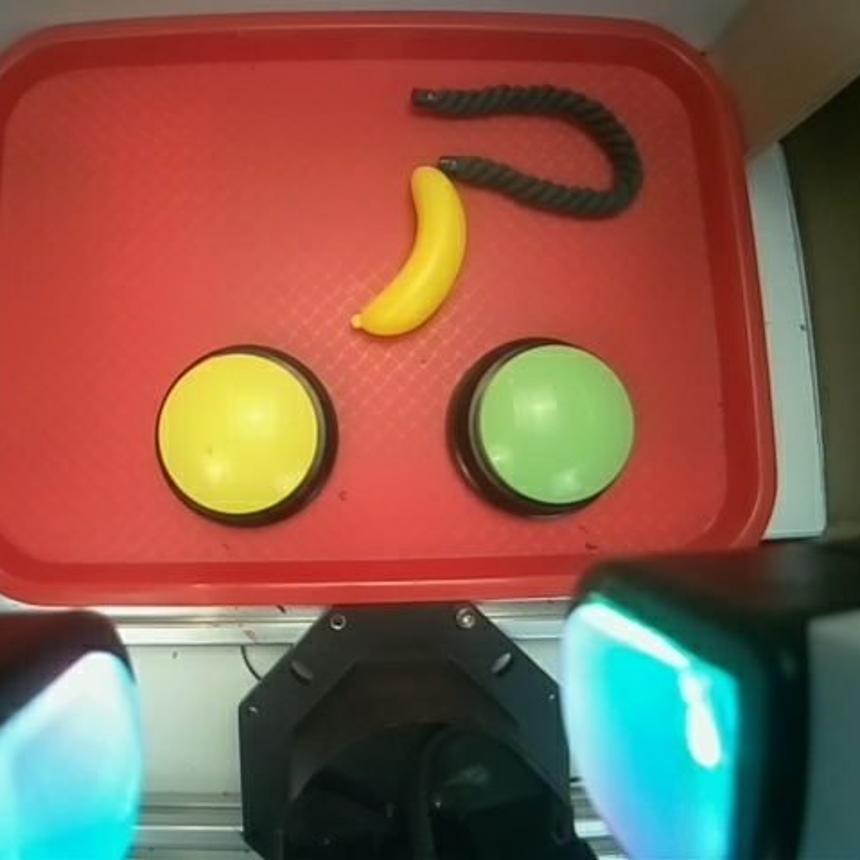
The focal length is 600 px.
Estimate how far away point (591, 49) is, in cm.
31.5
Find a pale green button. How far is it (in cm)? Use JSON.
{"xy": [550, 424], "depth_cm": 27.0}
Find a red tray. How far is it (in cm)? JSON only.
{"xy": [79, 234], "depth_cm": 30.6}
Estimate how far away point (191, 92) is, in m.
0.313
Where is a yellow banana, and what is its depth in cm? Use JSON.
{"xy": [421, 252], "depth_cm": 28.9}
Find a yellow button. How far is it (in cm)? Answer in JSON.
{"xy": [245, 433], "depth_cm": 27.0}
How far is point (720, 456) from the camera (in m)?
0.302
